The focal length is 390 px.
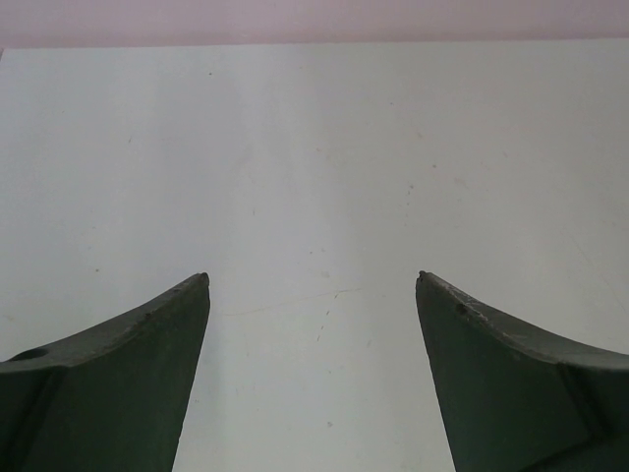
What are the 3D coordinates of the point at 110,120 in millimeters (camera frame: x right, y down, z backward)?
(-247, -141, -454)

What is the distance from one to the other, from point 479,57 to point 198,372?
596 mm

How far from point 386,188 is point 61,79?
16.92 inches

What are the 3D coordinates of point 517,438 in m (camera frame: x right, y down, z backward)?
(0.040, 0.040, -0.077)

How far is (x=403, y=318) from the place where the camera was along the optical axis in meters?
0.370

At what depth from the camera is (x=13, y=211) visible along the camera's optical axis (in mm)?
382

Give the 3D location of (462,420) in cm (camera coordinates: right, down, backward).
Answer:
(4.0, 5.0, -10.5)

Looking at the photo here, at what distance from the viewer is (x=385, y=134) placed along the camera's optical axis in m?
0.491

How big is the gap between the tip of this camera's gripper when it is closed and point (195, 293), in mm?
44

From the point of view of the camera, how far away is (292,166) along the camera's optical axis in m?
0.448

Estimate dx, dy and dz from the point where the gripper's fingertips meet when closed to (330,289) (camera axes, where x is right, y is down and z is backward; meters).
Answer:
(0.014, 0.032, -0.228)

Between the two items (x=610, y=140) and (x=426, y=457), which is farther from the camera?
(x=610, y=140)

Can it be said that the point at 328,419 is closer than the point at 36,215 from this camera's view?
Yes

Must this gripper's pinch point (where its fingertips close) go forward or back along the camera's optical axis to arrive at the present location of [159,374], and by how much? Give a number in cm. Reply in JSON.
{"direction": "back", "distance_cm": 4.6}

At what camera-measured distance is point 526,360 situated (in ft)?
0.238

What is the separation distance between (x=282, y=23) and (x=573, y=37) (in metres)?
0.501

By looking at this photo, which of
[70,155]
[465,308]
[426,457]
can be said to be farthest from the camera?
[70,155]

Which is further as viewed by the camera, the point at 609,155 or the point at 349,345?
the point at 609,155

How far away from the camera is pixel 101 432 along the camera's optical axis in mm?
76

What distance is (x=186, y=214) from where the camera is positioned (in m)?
0.401

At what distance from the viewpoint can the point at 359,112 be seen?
0.505 meters

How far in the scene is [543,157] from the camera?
50.1cm

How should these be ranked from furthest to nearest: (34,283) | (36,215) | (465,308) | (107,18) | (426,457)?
(107,18), (36,215), (34,283), (426,457), (465,308)

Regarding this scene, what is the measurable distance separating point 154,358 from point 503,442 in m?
0.086

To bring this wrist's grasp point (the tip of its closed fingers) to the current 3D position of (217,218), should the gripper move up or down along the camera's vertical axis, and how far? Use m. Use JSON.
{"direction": "up", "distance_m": 0.039}

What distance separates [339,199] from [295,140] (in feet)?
0.326

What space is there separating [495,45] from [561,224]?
34.0 centimetres
